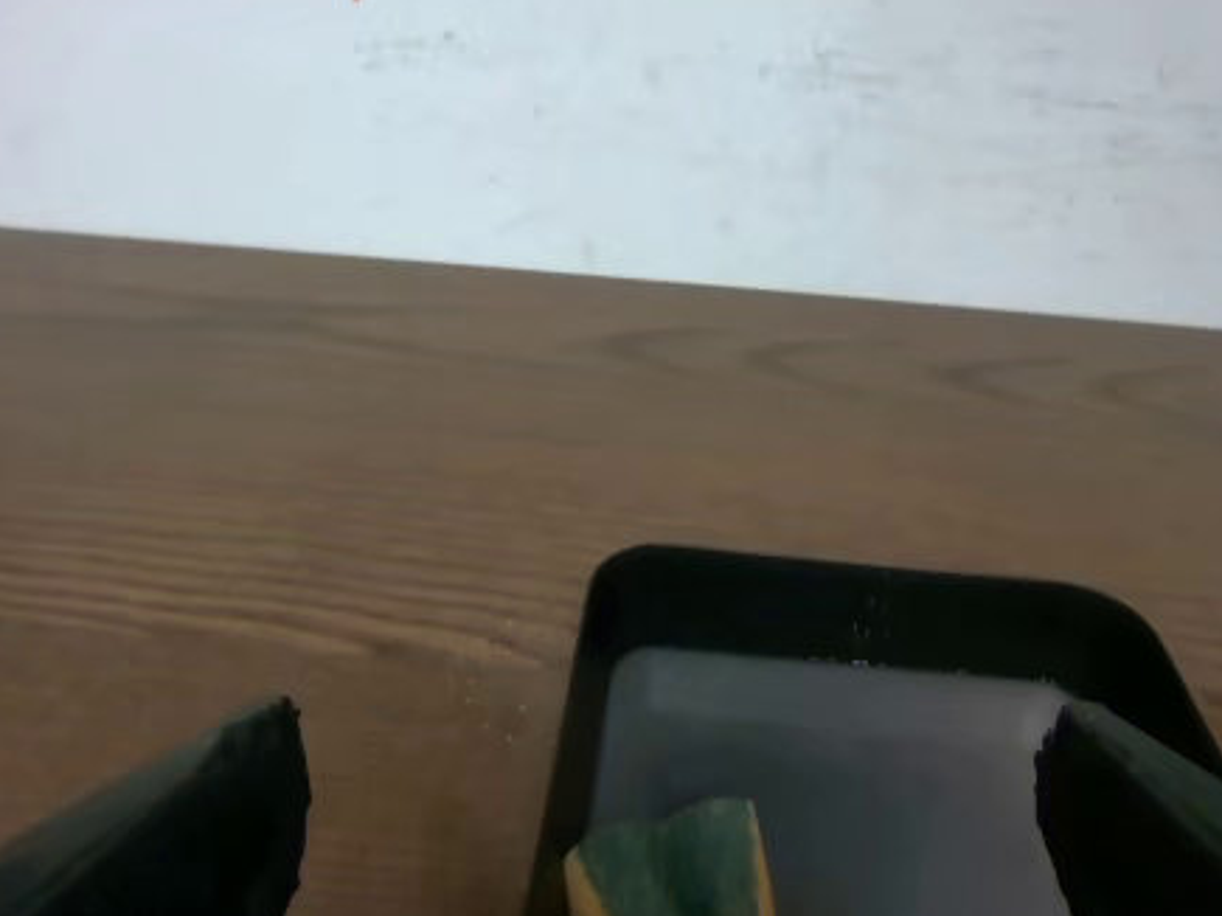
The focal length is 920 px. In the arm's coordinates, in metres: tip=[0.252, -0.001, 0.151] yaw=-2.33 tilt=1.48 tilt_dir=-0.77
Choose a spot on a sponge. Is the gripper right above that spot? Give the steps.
Sponge: at (672, 875)
Spot straight below the gripper: below the picture
Gap right in the picture ~ 0.011 m
Gap up in the picture ~ 0.067 m
Picture right, in the arm's axes = (cos(yaw), sin(yaw)) = (cos(-2.33), sin(-2.33)) = (-0.688, -0.725)
Picture up, in the arm's axes = (-sin(yaw), cos(yaw)) = (0.725, -0.688)
Move = gap right * picture right + gap up * picture up = 0.011 * (-0.688, -0.725) + 0.067 * (0.725, -0.688) = (0.041, -0.054) m
Goal = tip + move = (0.252, -0.001) + (0.041, -0.054) = (0.293, -0.055) m
Length of the move = sqrt(0.041**2 + (-0.054)**2) = 0.068 m
Lined up (within 0.02 m)? 0.068 >= 0.02, so no
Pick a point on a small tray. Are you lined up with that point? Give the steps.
Small tray: at (841, 687)
Spot straight below the gripper: below the picture
Gap right in the picture ~ 0.072 m
Gap up in the picture ~ 0.158 m
Picture right, in the arm's axes = (cos(yaw), sin(yaw)) = (cos(-2.33), sin(-2.33)) = (-0.688, -0.725)
Picture up, in the arm's axes = (-sin(yaw), cos(yaw)) = (0.725, -0.688)
Move = gap right * picture right + gap up * picture up = 0.072 * (-0.688, -0.725) + 0.158 * (0.725, -0.688) = (0.065, -0.161) m
Goal = tip + move = (0.252, -0.001) + (0.065, -0.161) = (0.317, -0.162) m
Length of the move = sqrt(0.065**2 + (-0.161)**2) = 0.174 m
Lined up (within 0.02 m)? 0.174 >= 0.02, so no
